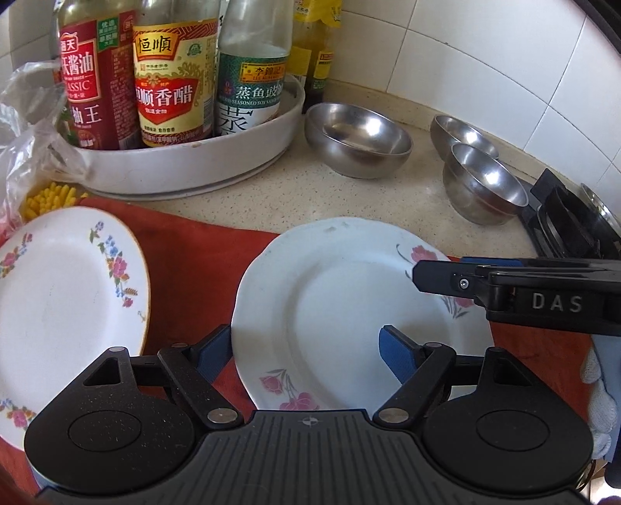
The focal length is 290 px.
[INFO] pixel column 339, row 357 depth estimate: 16.0 centimetres
[INFO] pixel column 320, row 208 depth estimate: 25.6 centimetres
[INFO] pixel column 380, row 417 depth estimate: 6.0 centimetres
